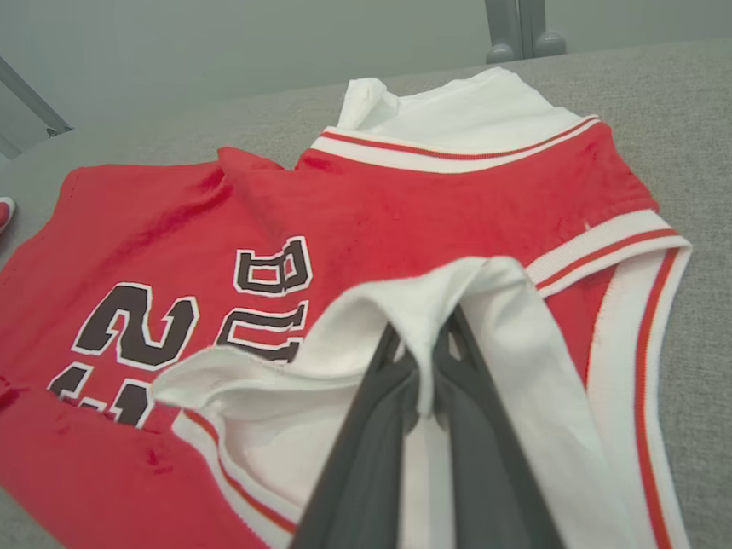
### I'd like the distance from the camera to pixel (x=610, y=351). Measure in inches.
5 in.

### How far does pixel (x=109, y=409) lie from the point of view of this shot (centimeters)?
20 cm.

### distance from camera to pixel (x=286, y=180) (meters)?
0.23 m.

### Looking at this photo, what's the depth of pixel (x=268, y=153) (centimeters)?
29 cm.

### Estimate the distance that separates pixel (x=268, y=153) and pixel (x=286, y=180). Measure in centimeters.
7 cm.

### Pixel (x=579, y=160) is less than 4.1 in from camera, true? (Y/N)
N.

